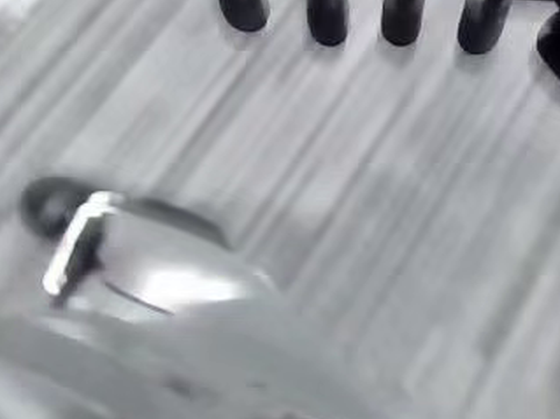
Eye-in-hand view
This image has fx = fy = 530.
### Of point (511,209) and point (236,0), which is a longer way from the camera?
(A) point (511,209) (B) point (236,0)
A

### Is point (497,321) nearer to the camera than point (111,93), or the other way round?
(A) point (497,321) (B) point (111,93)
B

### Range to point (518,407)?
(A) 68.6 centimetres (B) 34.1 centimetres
A

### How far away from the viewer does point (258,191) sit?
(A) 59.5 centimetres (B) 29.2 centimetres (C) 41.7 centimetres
A

